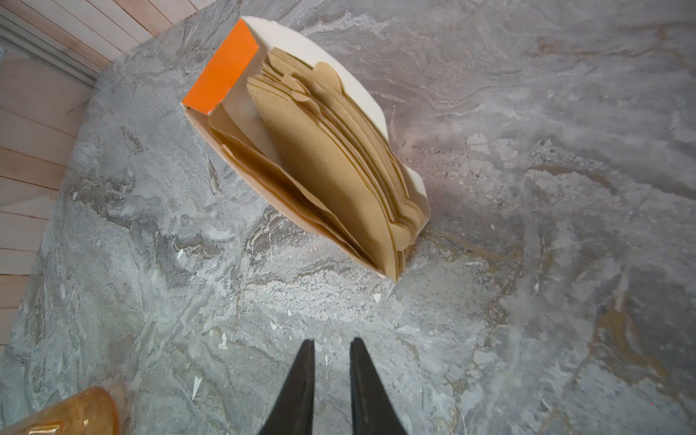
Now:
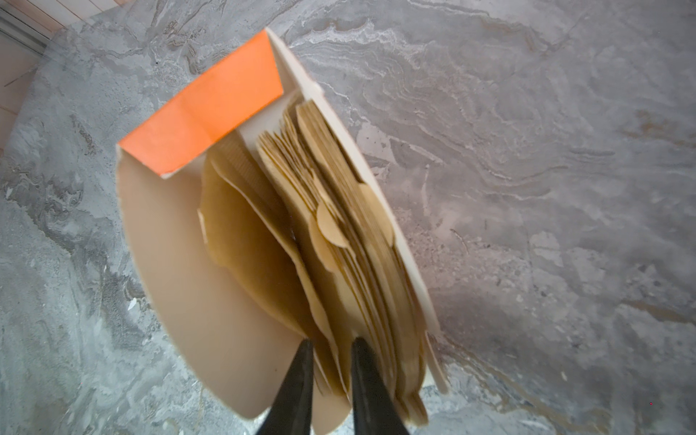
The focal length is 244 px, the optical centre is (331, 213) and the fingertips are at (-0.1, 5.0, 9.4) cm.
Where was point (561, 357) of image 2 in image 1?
[490, 215]
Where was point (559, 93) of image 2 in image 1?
[484, 36]
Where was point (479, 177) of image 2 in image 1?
[430, 106]
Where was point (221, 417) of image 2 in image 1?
[253, 316]
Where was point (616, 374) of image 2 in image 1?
[527, 216]
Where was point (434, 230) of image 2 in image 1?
[400, 149]
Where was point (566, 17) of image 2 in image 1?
out of view
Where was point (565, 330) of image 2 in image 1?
[492, 196]
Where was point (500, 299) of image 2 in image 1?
[448, 186]
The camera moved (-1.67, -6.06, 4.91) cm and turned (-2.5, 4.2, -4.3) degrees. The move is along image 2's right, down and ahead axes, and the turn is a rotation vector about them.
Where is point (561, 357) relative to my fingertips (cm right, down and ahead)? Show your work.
In image 1: (490, 215)
Lens distortion: small
With the camera's turn undone = (490, 215) rotated by (2.5, -4.2, 4.3) degrees = (465, 215)
Shift in y = 215 − 357 = -142 px
Pixels from centre = 215 − 213 = 2 px
Depth = (focal length × move down − pixels from centre × move ahead) / shift = (244 × (-6.06) − 2 × 4.91) / (-142) = (-1478.64 − 9.82) / (-142) = -1488.46 / (-142) = 10.5 cm
Right of the camera ≈ 10.0 cm
Down from the camera ≈ 5.9 cm
Offset = (right, down, depth) − fingertips = (10.0, 5.9, 10.5) − (-0.1, 5.0, 9.4) = (10.1, 0.9, 1.1) cm
Between the fingers? no
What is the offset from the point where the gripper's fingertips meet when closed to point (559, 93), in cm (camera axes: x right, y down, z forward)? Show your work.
In image 1: (484, 36)
Lens distortion: small
With the camera's turn undone = (484, 36) rotated by (2.5, -4.2, 4.3) degrees = (477, 39)
Shift in x = 477 − 559 = -82 px
Pixels from centre = 477 − 331 = 146 px
Depth = (focal length × move right − pixels from centre × move ahead) / shift = (244 × (-1.67) − 146 × 4.91) / (-82) = (-407.48 − 716.86) / (-82) = -1124.34 / (-82) = 13.7 cm
Right of the camera ≈ 12.9 cm
Down from the camera ≈ -6.3 cm
Offset = (right, down, depth) − fingertips = (12.9, -6.3, 13.7) − (-0.1, 5.0, 9.4) = (13.0, -11.3, 4.3) cm
Between the fingers? no
